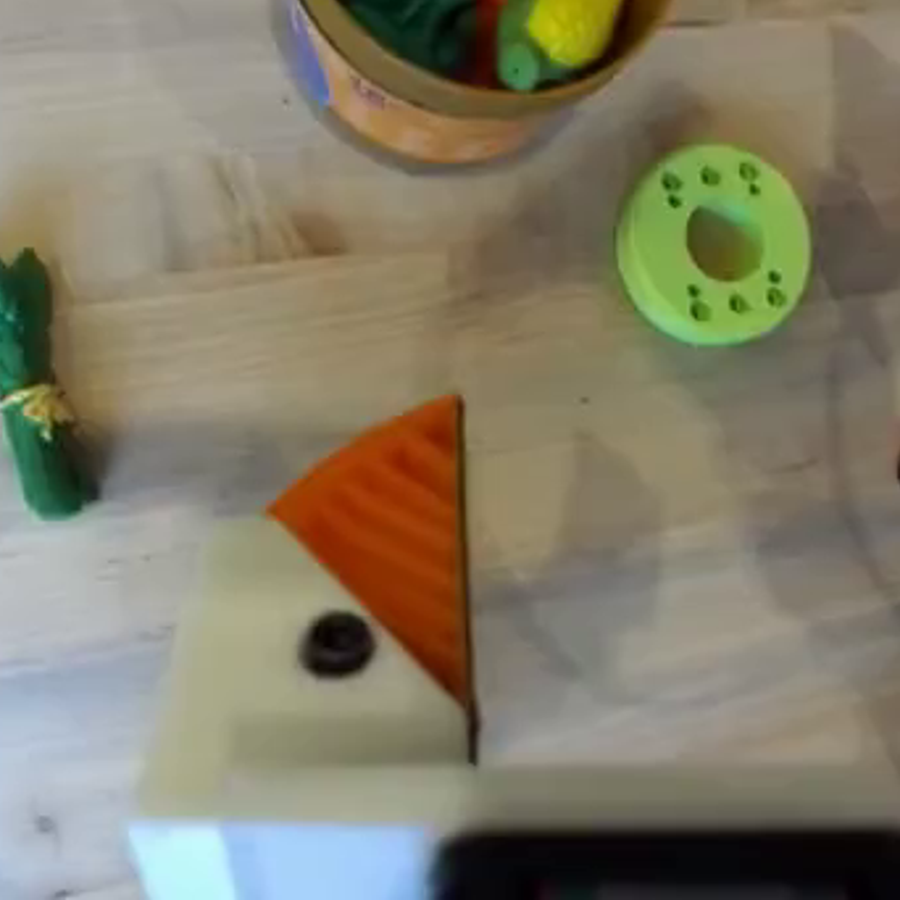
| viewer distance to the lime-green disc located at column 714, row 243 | 44.0 centimeters |
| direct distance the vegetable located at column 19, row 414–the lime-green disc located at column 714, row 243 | 30.3 centimeters |
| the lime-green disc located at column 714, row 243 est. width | 9.1 centimeters |
